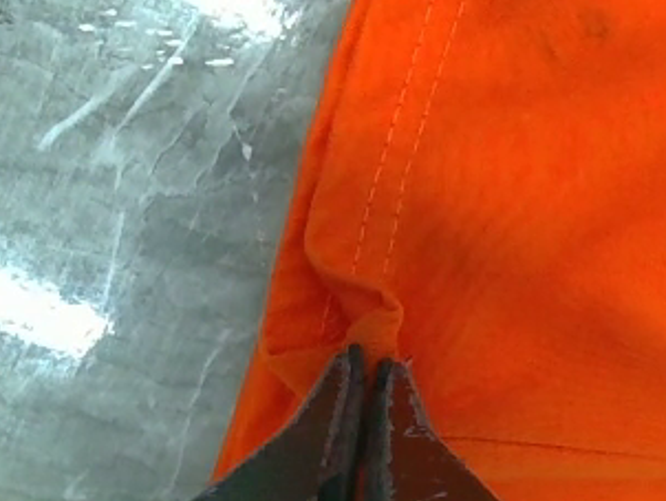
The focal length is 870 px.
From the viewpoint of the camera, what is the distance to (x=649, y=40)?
18.4 cm

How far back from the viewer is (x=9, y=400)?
0.180 m

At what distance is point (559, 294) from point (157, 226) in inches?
3.42

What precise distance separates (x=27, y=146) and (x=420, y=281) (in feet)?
0.273

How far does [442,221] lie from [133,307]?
6.6 cm

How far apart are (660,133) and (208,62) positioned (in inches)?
3.87

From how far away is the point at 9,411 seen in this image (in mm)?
181

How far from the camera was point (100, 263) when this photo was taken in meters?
0.178

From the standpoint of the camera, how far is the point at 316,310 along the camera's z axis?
0.184m

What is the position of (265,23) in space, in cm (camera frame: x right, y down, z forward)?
(-1.3, -4.5, 17.5)

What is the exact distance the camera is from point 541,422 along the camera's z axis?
0.191 m

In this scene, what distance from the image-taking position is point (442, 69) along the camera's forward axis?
0.590 feet

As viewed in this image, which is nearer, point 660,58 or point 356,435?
point 356,435

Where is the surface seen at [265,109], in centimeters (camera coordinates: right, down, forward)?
(-1.3, -2.8, 17.7)

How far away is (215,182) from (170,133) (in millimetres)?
13

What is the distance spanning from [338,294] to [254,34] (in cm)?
5.6

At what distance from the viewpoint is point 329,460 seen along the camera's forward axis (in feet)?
0.319

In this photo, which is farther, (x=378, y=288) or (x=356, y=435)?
(x=378, y=288)

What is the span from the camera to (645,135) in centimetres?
18.6

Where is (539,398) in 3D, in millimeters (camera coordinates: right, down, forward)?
(47, 33, 191)
